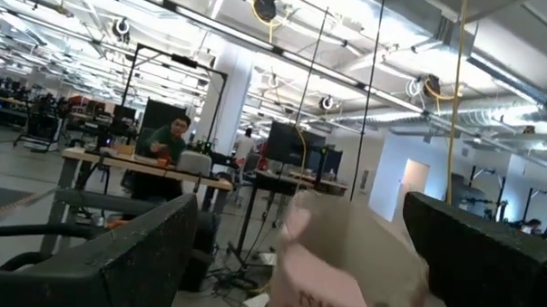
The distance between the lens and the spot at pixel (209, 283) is 209 centimeters.
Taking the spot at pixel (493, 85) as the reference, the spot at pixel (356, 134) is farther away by 138 centimeters.
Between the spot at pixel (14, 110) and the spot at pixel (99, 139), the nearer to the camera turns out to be the spot at pixel (99, 139).
